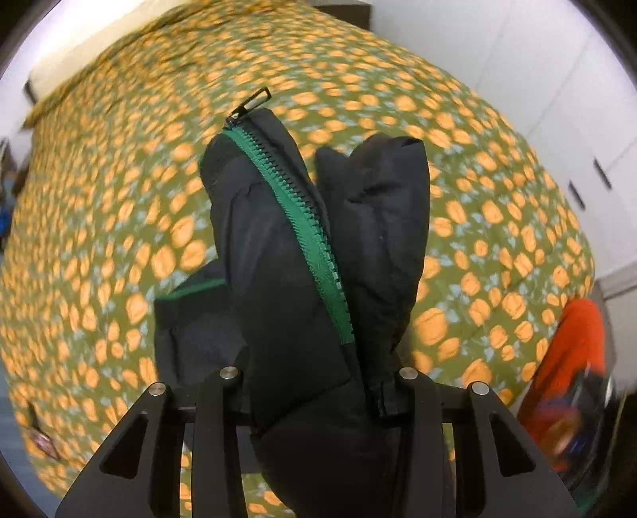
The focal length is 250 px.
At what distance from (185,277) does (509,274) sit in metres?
0.52

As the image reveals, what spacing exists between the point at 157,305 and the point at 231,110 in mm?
420

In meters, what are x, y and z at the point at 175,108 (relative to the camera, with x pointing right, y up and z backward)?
(-0.371, 0.410, -0.470)

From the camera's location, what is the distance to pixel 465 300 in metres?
0.31

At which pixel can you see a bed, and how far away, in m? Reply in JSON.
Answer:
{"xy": [120, 223], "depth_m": 0.355}

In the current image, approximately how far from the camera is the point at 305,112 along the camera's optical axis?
42.3 cm

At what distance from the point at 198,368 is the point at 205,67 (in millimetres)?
851

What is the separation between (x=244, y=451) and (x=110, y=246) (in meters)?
0.41

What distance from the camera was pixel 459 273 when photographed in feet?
1.05

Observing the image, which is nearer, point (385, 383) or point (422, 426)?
point (422, 426)

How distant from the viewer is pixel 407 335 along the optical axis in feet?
0.98

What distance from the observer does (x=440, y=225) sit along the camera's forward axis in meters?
0.35

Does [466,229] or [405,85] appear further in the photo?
[405,85]

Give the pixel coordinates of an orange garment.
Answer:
[573,343]

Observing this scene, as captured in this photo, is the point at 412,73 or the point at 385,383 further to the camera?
the point at 412,73

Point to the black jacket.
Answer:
(303, 247)

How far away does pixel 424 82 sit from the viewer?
0.45 m

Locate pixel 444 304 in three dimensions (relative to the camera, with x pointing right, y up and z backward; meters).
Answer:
(0.180, -0.056, -0.308)

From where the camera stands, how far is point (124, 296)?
311mm

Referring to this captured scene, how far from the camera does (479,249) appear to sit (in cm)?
33.3
